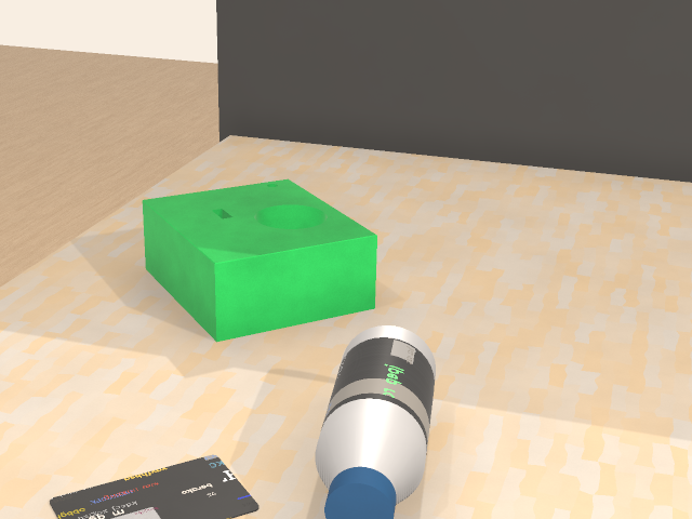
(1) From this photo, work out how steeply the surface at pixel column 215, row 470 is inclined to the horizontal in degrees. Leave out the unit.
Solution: 0
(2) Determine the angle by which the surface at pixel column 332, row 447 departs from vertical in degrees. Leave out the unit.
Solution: 34
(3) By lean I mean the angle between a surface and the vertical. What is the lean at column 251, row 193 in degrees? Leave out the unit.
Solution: 90
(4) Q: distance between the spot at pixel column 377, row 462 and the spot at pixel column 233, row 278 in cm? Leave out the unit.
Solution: 22
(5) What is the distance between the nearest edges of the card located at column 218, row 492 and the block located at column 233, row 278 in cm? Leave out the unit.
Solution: 13
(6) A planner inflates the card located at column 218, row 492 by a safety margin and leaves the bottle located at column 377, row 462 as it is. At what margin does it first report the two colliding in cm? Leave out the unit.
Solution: 3
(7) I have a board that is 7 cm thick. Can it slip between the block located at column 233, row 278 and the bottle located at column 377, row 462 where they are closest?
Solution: yes
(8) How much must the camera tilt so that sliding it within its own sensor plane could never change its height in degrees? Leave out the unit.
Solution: 68
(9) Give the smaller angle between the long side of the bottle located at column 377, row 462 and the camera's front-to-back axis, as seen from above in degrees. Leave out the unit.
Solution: 7
